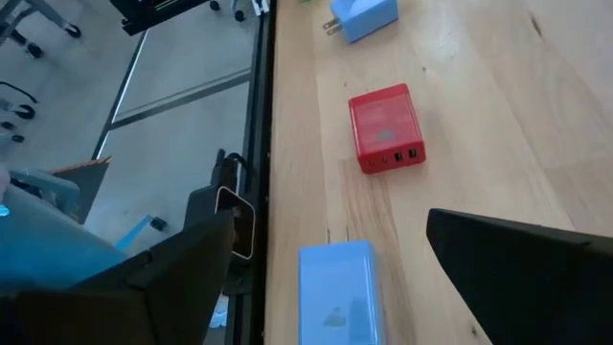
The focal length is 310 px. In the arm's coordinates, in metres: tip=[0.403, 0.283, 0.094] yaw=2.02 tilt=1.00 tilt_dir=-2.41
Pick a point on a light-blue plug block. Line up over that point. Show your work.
Light-blue plug block: pixel (335, 288)
Going straight down, the gripper lands at: (391, 289)
Gap right in the image ~ -0.026 m
Gap up in the image ~ -0.004 m
Image right, in the arm's axes = (cos(yaw), sin(yaw)) = (cos(2.02), sin(2.02)) = (-0.434, 0.901)
Image up, in the arm's axes = (-sin(yaw), cos(yaw)) = (-0.901, -0.434)
Move = gap right * image right + gap up * image up = -0.026 * (-0.434, 0.901) + (-0.004) * (-0.901, -0.434) = (0.015, -0.022) m
Target = tip + move = (0.403, 0.283) + (0.015, -0.022) = (0.418, 0.261) m
Length of the move = sqrt(0.015**2 + (-0.022)**2) = 0.027 m
Already lined up (within 0.02 m)? 0.027 >= 0.02, so no
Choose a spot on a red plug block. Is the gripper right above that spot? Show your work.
Red plug block: pixel (385, 126)
Going straight down, the gripper lands at: (391, 289)
Gap right in the image ~ 0.017 m
Gap up in the image ~ 0.102 m
Image right, in the arm's axes = (cos(yaw), sin(yaw)) = (cos(2.02), sin(2.02)) = (-0.434, 0.901)
Image up, in the arm's axes = (-sin(yaw), cos(yaw)) = (-0.901, -0.434)
Move = gap right * image right + gap up * image up = 0.017 * (-0.434, 0.901) + 0.102 * (-0.901, -0.434) = (-0.099, -0.029) m
Target = tip + move = (0.403, 0.283) + (-0.099, -0.029) = (0.304, 0.254) m
Length of the move = sqrt((-0.099)**2 + (-0.029)**2) = 0.103 m
Lined up (within 0.02 m)? 0.103 >= 0.02, so no
